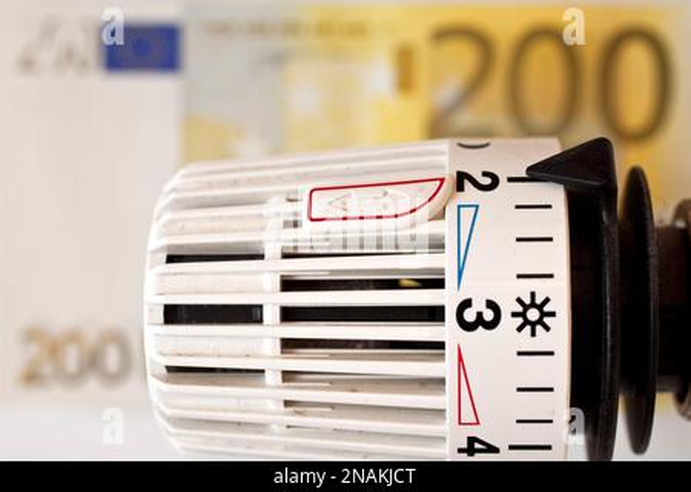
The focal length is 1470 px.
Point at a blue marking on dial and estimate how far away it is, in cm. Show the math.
Pixel: (467, 240)
Opposite edges: (458, 288), (469, 203)
Size in pixels = sqrt((469 - 458)^2 + (288 - 203)^2) = 86 px
Physical size: about 1.2 cm
Distance = focal length * physical size / size in pixels = 1470 * 1.2 / 86 = 20.5 cm
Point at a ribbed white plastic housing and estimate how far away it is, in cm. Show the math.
Pixel: (295, 314)
Opposite edges: (178, 172), (421, 458)
Size in pixels = sqrt((421 - 178)^2 + (458 - 172)^2) = 375 px
Physical size: about 5.5 cm
Distance = focal length * physical size / size in pixels = 1470 * 5.5 / 375 = 21.6 cm
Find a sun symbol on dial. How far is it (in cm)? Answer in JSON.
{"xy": [533, 314], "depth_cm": 20.1}
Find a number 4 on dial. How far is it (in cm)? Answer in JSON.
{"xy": [476, 448], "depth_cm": 20.8}
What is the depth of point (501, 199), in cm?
20.6
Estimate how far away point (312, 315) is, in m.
0.21
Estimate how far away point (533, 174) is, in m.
0.21
